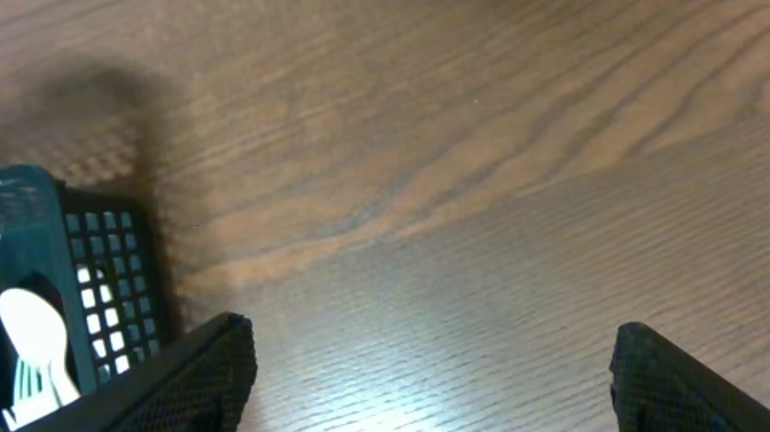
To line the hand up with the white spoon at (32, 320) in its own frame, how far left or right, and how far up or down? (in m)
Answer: Left by 0.236 m, down by 0.138 m
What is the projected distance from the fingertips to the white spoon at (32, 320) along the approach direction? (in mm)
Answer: Approximately 167 mm
